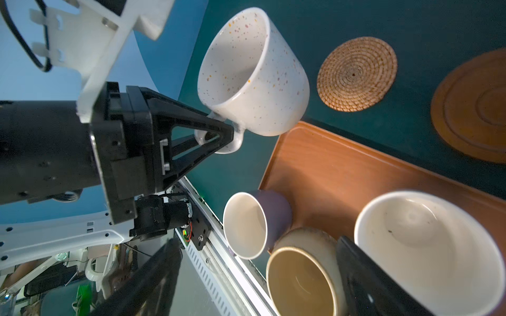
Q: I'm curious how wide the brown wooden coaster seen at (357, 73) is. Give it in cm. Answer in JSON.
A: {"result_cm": 10.4}
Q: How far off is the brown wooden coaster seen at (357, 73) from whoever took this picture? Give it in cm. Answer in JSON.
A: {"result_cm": 26.5}
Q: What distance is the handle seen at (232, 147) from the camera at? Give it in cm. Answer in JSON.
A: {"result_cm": 19.1}
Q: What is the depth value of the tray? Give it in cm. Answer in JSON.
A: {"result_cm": 27.7}
